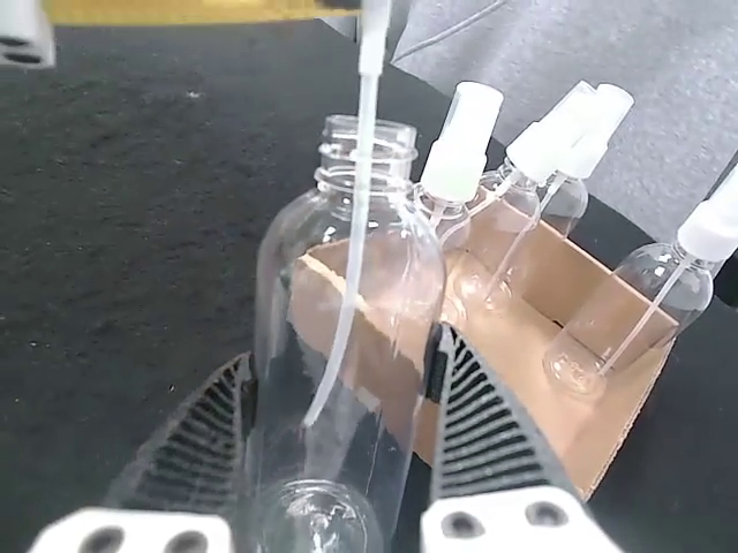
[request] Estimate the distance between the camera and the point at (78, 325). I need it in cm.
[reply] About 23.5 centimetres.
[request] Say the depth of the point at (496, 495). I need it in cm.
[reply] About 8.1 centimetres.
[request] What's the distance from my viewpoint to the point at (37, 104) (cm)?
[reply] About 33.1 centimetres.
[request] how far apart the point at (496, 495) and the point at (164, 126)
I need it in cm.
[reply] About 33.9 centimetres.
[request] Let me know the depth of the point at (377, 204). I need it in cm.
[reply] About 10.9 centimetres.
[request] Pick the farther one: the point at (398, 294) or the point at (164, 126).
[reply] The point at (164, 126).
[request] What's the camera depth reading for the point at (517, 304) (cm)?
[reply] About 32.8 centimetres.
